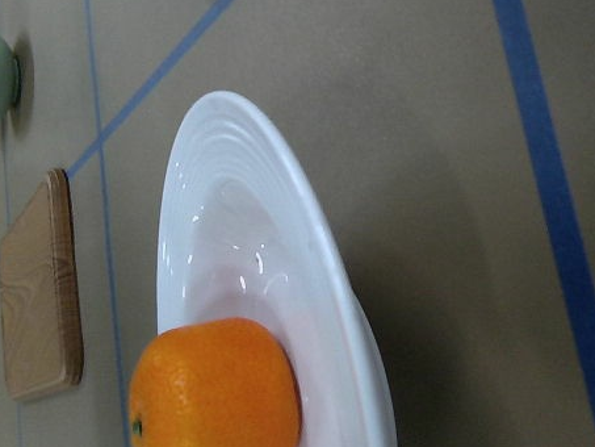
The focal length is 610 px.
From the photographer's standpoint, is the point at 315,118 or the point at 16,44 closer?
the point at 315,118

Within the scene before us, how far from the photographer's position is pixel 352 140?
254 millimetres

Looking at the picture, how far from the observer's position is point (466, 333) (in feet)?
0.676

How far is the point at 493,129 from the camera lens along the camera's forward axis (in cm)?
19.6

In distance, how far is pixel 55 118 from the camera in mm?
648

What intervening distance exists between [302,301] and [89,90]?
16.13 inches

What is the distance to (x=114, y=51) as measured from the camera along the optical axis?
19.49 inches

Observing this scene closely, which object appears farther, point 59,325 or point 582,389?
point 59,325

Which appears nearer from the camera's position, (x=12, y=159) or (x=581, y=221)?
(x=581, y=221)

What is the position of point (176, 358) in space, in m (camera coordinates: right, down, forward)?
(-0.041, 0.046, 0.210)

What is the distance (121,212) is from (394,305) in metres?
0.311

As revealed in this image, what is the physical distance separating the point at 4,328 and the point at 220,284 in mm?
642

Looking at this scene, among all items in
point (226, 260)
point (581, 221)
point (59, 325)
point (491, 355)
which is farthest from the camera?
point (59, 325)

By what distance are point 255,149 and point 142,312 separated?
11.10 inches

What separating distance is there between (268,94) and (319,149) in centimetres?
5.3

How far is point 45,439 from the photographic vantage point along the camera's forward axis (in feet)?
2.297

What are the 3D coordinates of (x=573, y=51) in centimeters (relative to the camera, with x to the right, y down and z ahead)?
(8.0, -5.0, 17.3)

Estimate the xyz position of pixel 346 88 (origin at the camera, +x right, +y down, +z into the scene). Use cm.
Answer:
(2.1, -5.8, 25.8)

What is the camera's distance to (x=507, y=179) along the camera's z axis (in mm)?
192

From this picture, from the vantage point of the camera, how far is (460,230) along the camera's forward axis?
20.8 cm

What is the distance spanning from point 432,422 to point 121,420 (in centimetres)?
34.3

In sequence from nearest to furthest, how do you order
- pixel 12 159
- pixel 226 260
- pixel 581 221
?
pixel 581 221 → pixel 226 260 → pixel 12 159

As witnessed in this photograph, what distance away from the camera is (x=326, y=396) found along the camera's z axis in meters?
0.207
